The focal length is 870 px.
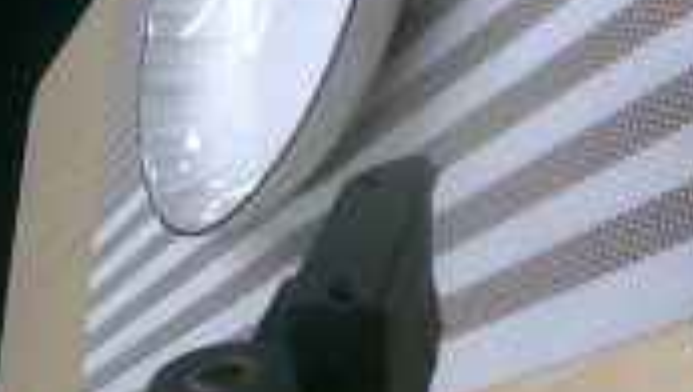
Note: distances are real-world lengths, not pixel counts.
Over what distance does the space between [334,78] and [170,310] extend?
0.186 meters

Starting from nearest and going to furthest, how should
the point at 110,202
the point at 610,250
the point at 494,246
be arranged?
the point at 610,250
the point at 494,246
the point at 110,202

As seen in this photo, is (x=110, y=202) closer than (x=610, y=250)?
No

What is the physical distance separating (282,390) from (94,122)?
1.621ft

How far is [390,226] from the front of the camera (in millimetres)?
90

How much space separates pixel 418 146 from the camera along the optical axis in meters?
0.247

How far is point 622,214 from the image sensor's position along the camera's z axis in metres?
0.178

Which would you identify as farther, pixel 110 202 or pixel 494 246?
pixel 110 202

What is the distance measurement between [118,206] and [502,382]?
1.022 ft

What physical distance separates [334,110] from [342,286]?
0.171 meters

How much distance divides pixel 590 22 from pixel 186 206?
17.2 centimetres

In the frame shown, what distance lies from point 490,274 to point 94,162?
36.1 cm

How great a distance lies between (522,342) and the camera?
0.652 feet

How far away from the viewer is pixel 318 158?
0.869 feet

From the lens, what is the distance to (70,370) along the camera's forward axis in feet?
1.611

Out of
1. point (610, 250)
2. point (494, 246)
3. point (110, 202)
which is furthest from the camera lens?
point (110, 202)

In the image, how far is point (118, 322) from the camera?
44.1 cm

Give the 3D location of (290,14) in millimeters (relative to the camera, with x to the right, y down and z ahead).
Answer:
(-19, -68, 329)

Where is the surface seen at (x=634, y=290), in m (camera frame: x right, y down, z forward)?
(0.059, 0.019, 0.173)

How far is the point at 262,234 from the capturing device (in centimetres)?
32.5

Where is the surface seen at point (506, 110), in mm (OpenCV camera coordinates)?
(41, -22, 217)

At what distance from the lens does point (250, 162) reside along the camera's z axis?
1.074 ft
